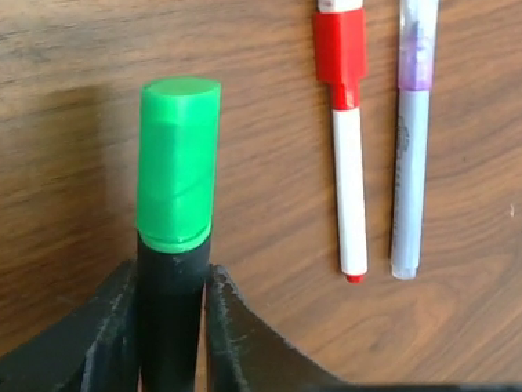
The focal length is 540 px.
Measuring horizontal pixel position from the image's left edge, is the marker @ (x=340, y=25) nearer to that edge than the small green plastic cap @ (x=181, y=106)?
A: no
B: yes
A: no

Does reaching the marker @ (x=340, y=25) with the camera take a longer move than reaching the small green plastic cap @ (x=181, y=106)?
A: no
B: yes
B: yes

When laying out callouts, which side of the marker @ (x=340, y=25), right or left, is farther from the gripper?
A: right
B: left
A: right

